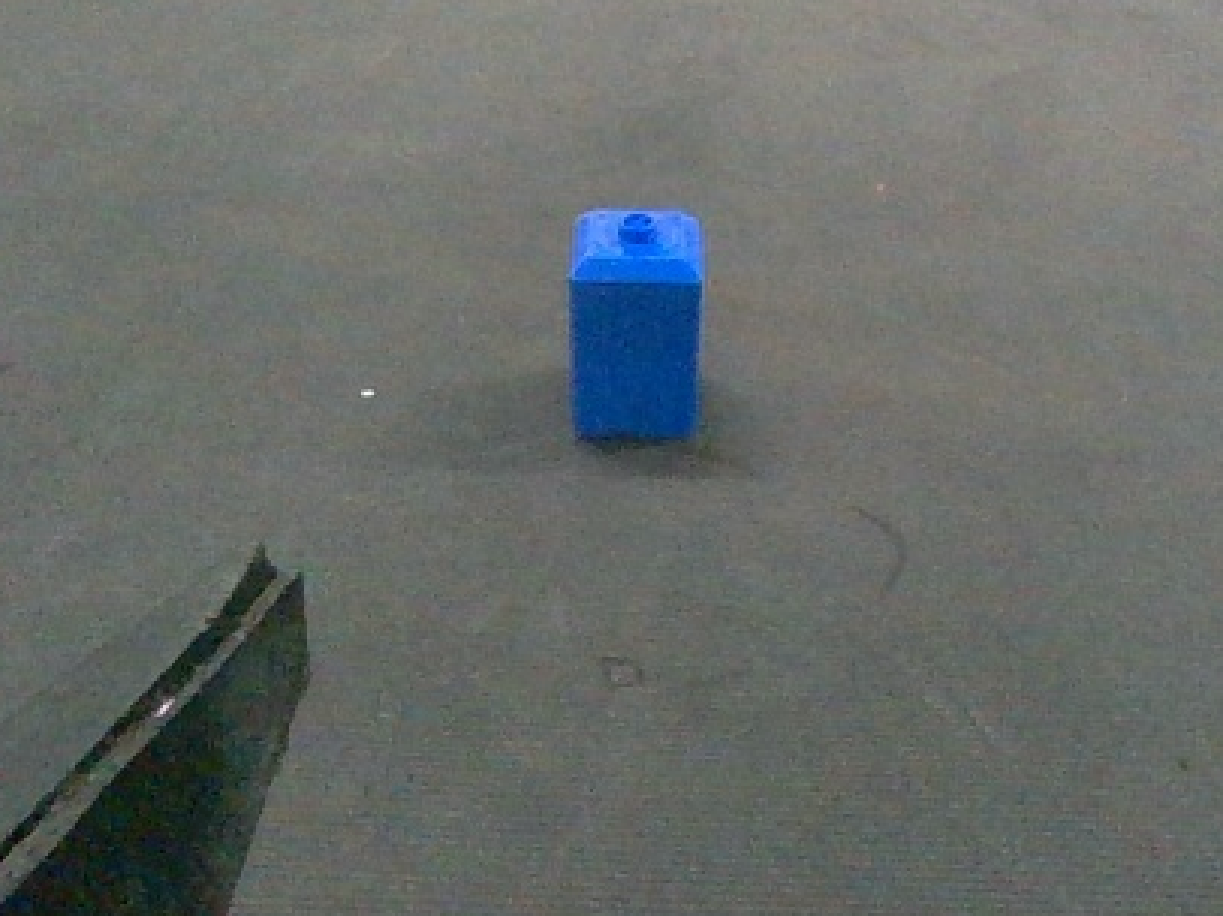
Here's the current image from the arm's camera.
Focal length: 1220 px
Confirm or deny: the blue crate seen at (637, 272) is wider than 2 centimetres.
Yes.
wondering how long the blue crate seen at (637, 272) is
8.4 centimetres.
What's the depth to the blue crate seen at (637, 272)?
42.0 centimetres.
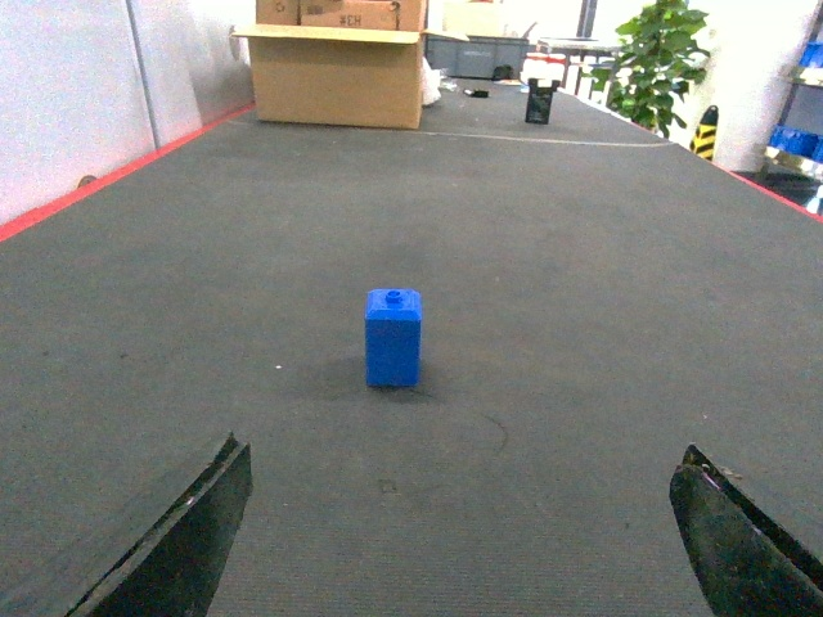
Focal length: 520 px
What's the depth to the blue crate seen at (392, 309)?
42.3 centimetres.
